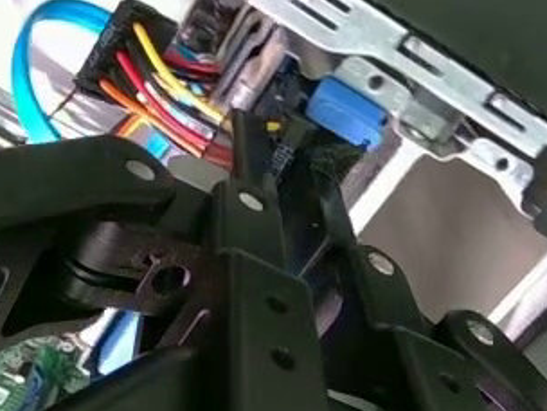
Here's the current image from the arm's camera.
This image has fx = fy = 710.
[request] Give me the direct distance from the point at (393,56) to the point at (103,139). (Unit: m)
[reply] 0.062 meters
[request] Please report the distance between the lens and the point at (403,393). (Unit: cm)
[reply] 9.4 centimeters
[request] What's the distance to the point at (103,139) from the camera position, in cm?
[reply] 11.3 centimeters
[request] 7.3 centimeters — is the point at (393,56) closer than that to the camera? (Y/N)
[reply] N
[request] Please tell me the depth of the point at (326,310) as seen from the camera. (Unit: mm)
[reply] 122 millimeters
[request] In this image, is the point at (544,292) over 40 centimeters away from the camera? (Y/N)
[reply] N
